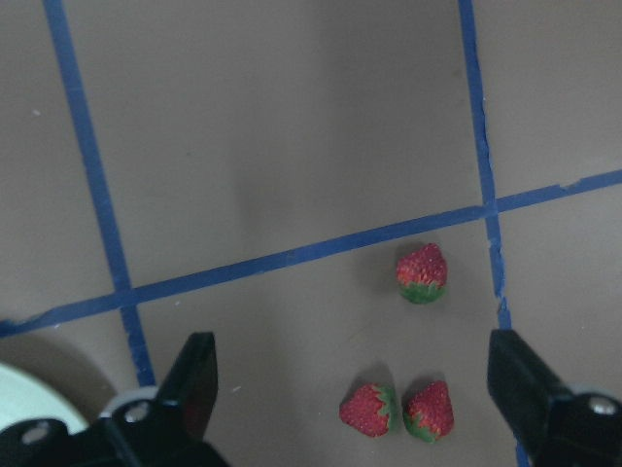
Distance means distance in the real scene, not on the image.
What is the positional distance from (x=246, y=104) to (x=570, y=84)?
0.215 m

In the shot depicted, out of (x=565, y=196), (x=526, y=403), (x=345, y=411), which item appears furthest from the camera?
(x=565, y=196)

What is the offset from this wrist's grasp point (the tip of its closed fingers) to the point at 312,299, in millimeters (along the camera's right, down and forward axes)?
(-15, 4, 129)

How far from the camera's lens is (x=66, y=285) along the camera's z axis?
0.259 meters

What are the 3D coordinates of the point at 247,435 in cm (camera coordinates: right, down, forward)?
(-4.6, 13.1, 29.2)

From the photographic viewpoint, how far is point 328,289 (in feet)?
0.951

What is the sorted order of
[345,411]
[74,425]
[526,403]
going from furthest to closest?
[345,411]
[74,425]
[526,403]

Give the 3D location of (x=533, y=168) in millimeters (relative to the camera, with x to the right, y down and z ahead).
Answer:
(144, -42, 306)

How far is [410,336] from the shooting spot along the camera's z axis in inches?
12.02

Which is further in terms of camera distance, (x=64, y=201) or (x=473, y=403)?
(x=473, y=403)

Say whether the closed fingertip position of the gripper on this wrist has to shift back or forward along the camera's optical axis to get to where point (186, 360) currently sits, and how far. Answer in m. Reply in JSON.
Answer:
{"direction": "back", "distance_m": 0.035}

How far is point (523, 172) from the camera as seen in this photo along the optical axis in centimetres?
30.5

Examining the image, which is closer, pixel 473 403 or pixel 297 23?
pixel 297 23

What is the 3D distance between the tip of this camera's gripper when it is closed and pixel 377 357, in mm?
153

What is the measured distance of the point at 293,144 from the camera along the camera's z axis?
10.79 inches

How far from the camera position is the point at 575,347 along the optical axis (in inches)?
13.04

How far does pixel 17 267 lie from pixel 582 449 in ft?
0.906

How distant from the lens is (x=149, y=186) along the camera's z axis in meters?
0.261

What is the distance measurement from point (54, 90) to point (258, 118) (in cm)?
11.0

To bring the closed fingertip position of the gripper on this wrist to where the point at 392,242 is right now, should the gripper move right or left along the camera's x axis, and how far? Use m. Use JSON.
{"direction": "right", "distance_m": 0.036}

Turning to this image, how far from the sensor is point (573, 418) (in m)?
0.097

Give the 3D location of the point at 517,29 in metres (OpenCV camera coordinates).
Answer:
(0.128, -0.130, 0.292)

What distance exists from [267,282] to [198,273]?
1.65 inches

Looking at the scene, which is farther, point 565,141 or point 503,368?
point 565,141

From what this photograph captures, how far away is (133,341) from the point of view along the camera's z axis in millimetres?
270

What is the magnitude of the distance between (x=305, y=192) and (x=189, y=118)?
8.0 centimetres
